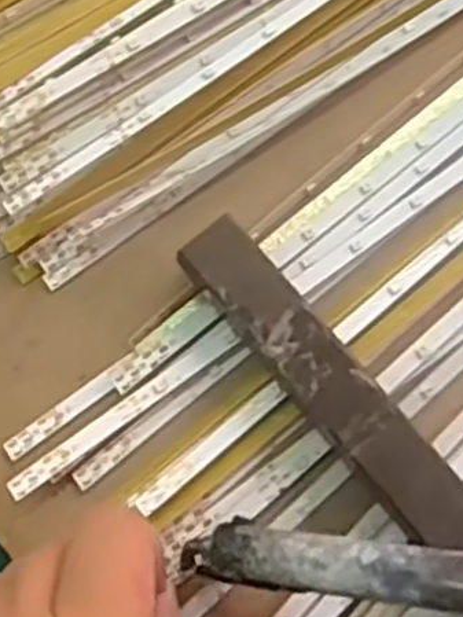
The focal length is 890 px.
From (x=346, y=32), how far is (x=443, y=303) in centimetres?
9.6

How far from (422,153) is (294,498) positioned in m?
0.118

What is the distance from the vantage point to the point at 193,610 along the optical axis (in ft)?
0.865

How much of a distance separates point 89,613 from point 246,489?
7.2 cm

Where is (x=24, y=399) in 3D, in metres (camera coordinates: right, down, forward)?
(-0.063, 0.027, 0.274)

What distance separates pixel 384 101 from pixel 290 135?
0.034 meters

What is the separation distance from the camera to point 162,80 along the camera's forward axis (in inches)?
10.93

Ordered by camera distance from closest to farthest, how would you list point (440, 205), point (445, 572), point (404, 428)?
1. point (445, 572)
2. point (404, 428)
3. point (440, 205)

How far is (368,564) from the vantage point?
221 mm

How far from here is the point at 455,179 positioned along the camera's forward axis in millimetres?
296

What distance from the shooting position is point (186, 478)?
0.879ft

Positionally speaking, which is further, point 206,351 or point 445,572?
point 206,351

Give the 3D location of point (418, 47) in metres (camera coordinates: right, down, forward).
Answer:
(0.065, -0.090, 0.304)

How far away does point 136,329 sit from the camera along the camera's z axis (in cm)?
27.9

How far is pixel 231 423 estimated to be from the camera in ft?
0.897

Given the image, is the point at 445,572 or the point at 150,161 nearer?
the point at 445,572

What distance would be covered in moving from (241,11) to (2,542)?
181 millimetres

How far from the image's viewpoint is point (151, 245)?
28.5cm

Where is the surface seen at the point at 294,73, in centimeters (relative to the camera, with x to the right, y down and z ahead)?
(2.2, -7.9, 29.5)

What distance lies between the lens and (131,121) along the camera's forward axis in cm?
27.2

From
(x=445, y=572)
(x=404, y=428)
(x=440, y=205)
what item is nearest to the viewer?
(x=445, y=572)
